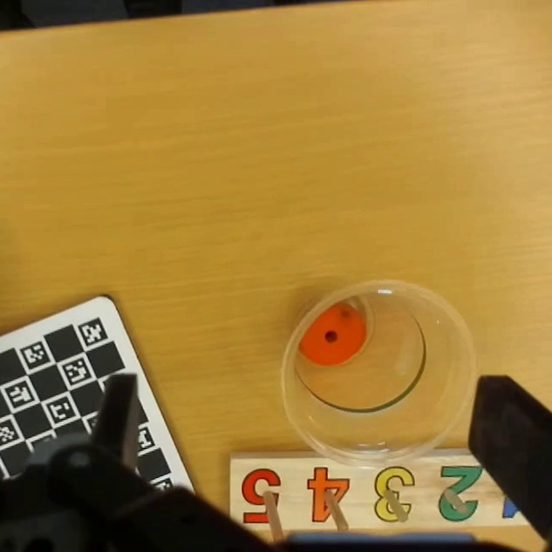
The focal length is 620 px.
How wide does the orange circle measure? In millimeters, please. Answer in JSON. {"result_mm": 42}
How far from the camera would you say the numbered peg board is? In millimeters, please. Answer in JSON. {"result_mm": 418}
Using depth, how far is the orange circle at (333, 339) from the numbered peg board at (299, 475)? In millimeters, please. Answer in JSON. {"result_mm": 96}
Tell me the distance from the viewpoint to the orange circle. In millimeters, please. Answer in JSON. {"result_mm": 398}
